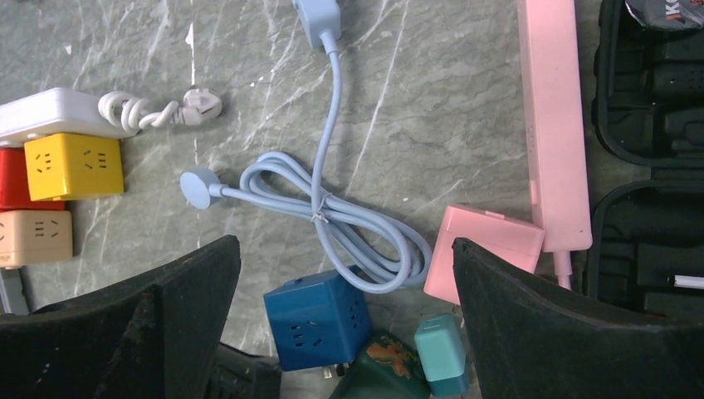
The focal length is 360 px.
When the pink power strip @ 565,135 and the tool case @ 646,249 are compared by distance to the fingertips, the closer is the pink power strip.
In the left-right direction, the pink adapter @ 509,237 is displaced from the claw by 9.6 cm right.
Horizontally, the white power strip @ 57,111 is offset from the gripper to the left.
